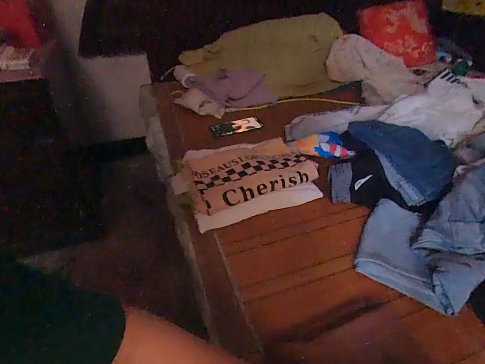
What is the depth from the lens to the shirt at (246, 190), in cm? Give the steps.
Edges: (176, 194), (306, 157)
Physical size across the view ≈ 31.1 cm
Apparent size = √((306 − 176)² + (194 − 157)²) = 135 px
Focal length ≈ 300 px
Distance from the camera = focal length × physical size / apparent size = 300 × 31.1 / 135 = 69.1 cm
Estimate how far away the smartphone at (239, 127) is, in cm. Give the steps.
Edges: (212, 132), (260, 122)
Physical size across the view ≈ 15.2 cm
Apparent size = √((260 − 212)² + (132 − 122)²) = 49 px
Distance from the camera = focal length × physical size / apparent size = 300 × 15.2 / 49 = 93.1 cm
